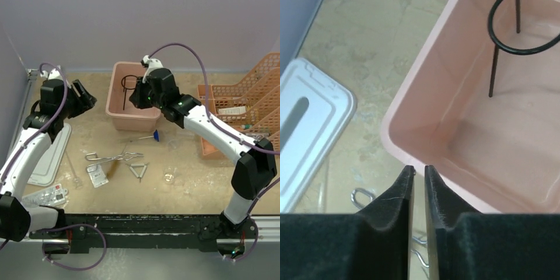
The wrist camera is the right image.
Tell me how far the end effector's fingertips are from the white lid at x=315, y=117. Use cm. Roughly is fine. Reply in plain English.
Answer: I estimate 40 cm.
